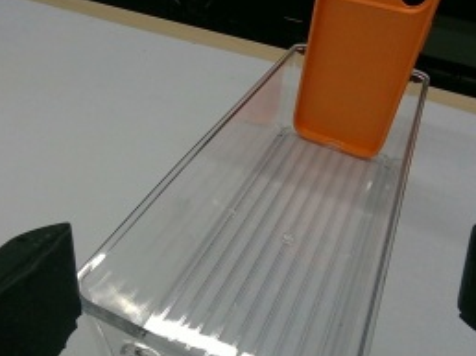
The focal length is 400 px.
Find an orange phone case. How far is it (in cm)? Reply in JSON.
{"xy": [369, 28], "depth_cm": 27.0}
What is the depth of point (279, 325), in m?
0.209
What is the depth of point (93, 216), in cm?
26.0
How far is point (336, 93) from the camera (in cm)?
30.6
